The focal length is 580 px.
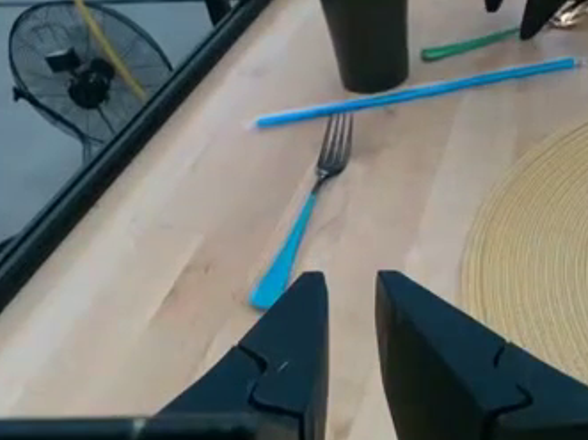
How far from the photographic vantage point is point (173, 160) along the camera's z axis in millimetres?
480

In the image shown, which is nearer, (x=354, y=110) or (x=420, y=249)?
(x=420, y=249)

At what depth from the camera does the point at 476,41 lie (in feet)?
1.66

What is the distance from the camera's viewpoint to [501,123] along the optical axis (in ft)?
1.39

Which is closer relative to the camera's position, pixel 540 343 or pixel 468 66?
pixel 540 343

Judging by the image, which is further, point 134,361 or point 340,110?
point 340,110

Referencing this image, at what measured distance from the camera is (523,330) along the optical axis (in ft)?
0.99

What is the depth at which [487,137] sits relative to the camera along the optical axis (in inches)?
16.31

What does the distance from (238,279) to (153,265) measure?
6.7 centimetres

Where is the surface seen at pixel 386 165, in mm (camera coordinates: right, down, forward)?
(67, -40, 417)

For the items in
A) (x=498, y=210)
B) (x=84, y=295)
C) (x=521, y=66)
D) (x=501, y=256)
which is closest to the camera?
(x=501, y=256)

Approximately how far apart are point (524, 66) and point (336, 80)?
159mm

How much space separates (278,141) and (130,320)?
18.5cm

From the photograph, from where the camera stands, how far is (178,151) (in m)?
0.49

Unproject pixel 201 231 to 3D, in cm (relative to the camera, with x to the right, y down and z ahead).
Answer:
(-6.6, 0.8, 41.2)

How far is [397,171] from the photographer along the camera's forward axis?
16.20 inches

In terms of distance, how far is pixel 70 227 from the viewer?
440 mm

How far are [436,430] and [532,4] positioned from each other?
1.549ft

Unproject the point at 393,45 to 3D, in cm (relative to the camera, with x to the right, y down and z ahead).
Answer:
(8.0, -14.2, 45.9)

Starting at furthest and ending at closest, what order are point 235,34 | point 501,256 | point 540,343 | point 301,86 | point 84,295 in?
point 235,34 → point 301,86 → point 84,295 → point 501,256 → point 540,343

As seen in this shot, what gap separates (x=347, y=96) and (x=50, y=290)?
28.0 centimetres

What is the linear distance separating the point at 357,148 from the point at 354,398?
204mm

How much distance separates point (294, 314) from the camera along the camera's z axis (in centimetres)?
8.5
